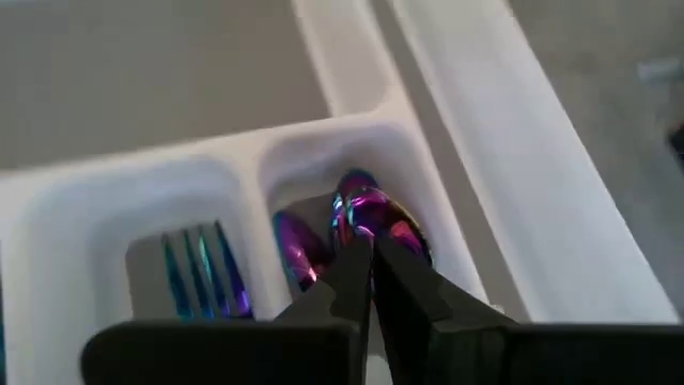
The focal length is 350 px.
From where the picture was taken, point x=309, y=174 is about 15cm away.
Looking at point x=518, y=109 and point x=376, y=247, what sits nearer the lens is point x=376, y=247.
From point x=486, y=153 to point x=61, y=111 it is 19cm.
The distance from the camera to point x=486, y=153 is 17cm.
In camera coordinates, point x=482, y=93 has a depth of 16cm.
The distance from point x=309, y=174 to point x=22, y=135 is 11cm.
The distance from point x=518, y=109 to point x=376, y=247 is 10cm.
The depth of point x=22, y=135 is 13cm.
